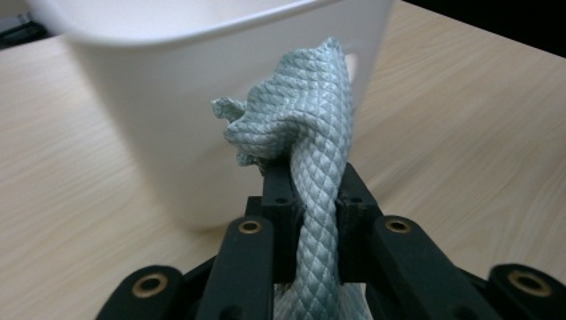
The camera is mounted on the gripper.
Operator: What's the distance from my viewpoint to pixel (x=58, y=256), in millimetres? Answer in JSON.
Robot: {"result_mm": 197}
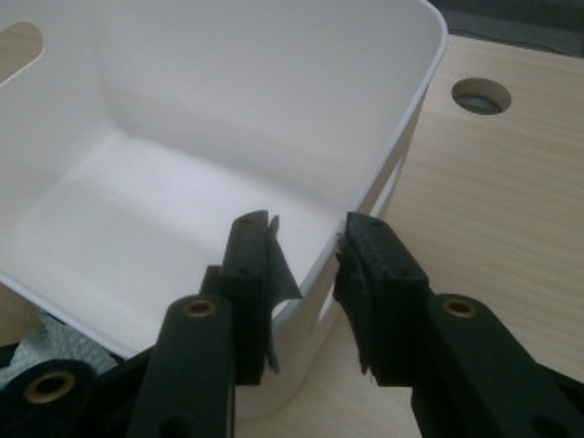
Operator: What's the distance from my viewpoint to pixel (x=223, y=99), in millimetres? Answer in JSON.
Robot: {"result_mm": 278}
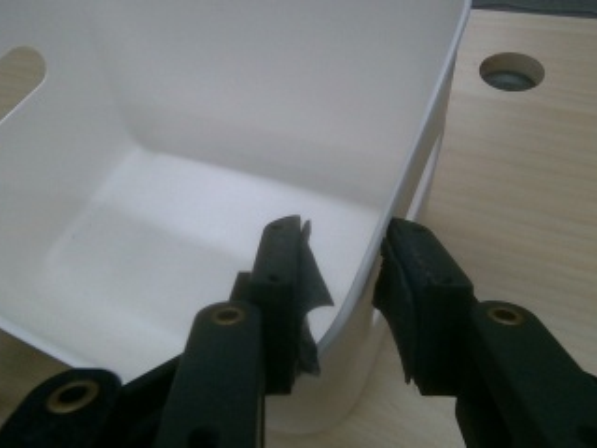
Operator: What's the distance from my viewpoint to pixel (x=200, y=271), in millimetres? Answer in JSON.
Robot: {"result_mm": 265}
